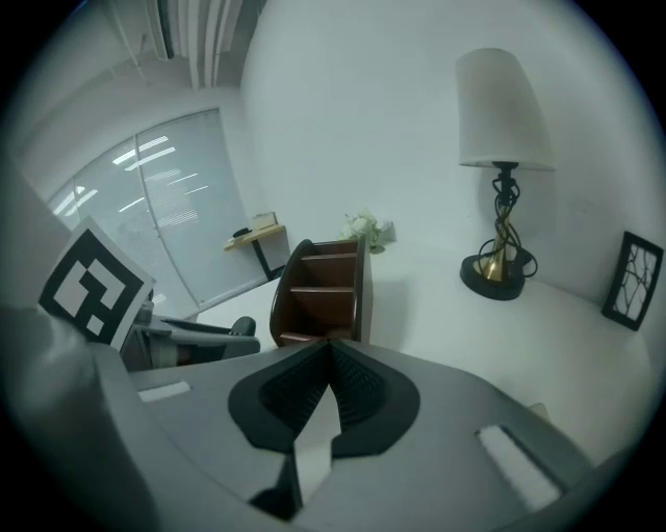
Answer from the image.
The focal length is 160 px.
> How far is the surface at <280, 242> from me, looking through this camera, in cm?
Roughly 190.4 cm from the viewpoint.
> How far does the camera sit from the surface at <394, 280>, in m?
0.313 m.
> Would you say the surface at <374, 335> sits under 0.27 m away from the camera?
yep
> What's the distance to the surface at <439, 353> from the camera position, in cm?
Its depth is about 15.6 cm.
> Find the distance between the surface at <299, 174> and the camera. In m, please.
Its depth is about 0.844 m.
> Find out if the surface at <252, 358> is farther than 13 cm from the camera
nope
